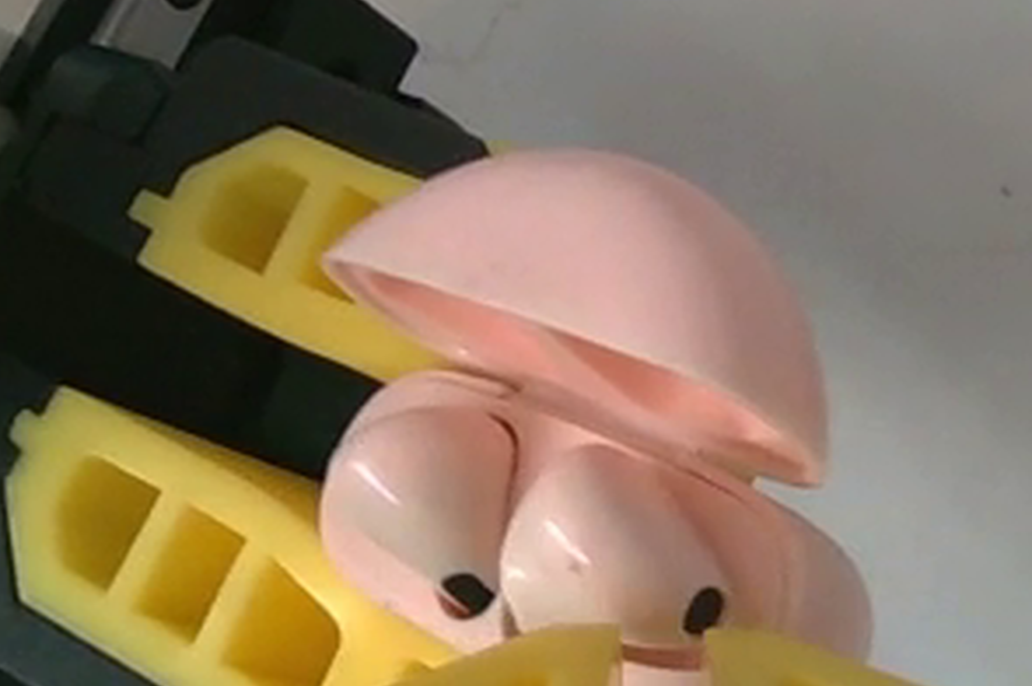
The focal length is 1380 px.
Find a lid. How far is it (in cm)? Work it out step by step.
Position in the image: (575, 274)
Endpoints: (403, 197), (818, 382)
Size in the image = sqrt((818 - 403)^2 + (382 - 197)^2) = 454 px
Actual size: about 3.5 cm
Distance from the camera = focal length * actual size / size in the image = 1380 * 3.5 / 454 = 10.6 cm
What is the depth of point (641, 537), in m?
0.095
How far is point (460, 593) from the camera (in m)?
0.104
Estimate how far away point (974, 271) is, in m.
0.304
